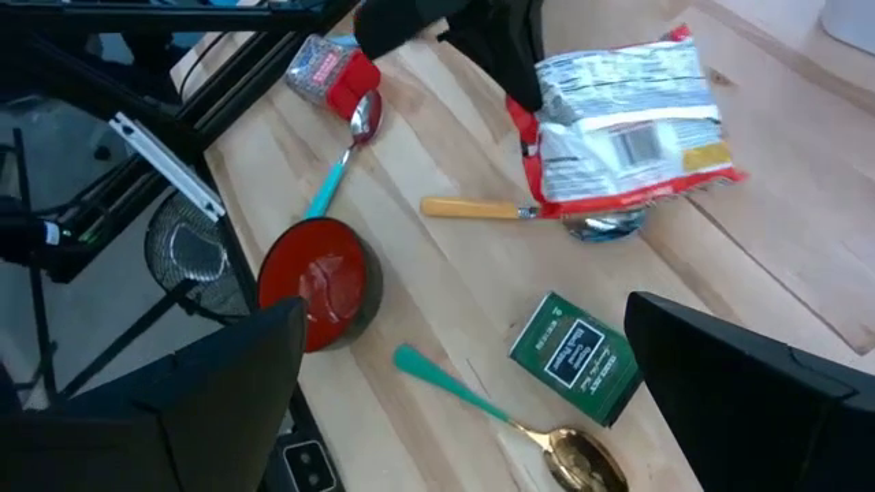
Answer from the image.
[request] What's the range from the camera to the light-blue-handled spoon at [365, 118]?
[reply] approximately 45.9 cm
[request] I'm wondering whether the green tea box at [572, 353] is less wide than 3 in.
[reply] yes
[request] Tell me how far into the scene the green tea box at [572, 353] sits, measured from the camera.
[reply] approximately 30.4 cm
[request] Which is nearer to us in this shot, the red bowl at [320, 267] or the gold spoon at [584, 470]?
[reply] the gold spoon
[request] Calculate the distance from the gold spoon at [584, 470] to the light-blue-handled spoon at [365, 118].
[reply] approximately 36.6 cm
